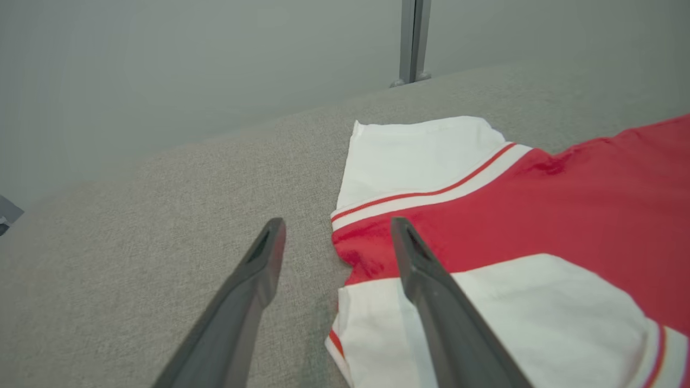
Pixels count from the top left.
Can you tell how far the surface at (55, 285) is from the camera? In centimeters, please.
Roughly 19 cm from the viewpoint.

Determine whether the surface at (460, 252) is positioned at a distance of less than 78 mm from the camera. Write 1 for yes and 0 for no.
0

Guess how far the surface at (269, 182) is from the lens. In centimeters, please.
It's about 23 cm away.

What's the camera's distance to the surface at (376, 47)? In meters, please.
The depth is 0.57 m.

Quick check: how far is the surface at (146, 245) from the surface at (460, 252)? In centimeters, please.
Best guess: 23 cm.

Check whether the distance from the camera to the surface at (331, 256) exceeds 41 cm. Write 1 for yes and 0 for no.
0

